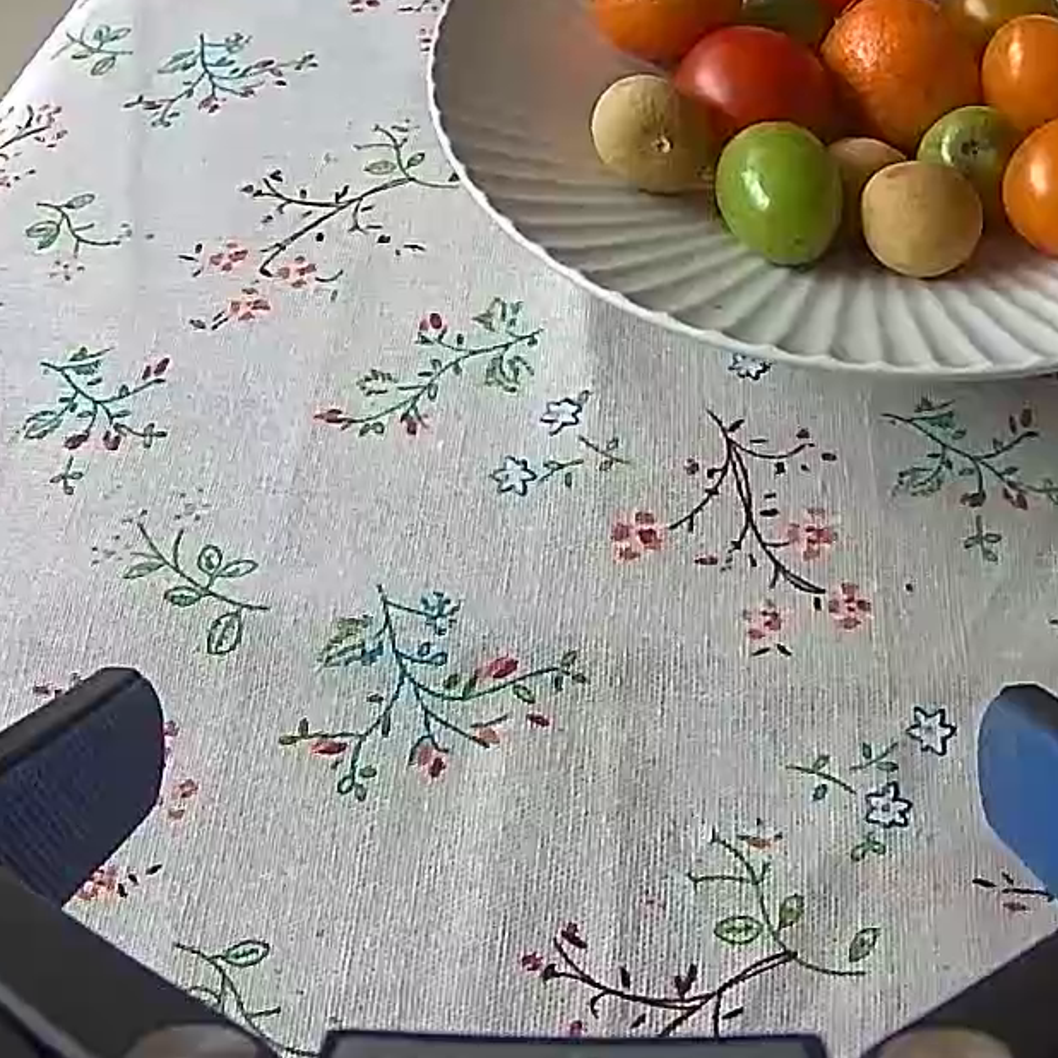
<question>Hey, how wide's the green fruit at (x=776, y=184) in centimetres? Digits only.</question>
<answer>2.7</answer>
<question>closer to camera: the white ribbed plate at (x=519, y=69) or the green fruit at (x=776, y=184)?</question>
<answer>green fruit</answer>
